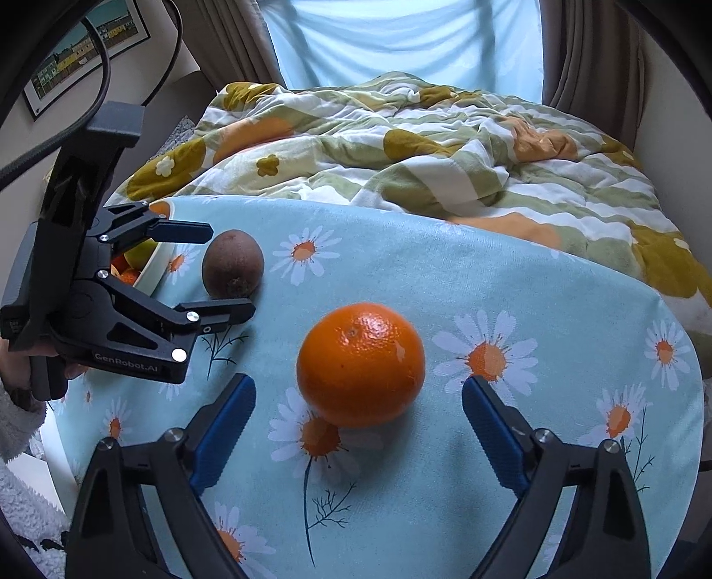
(1) Tell me the x, y and z of the kiwi as seen from the camera, in cm, with x forward, y left, z up.
Solution: (16.7, 8.2, 2.7)
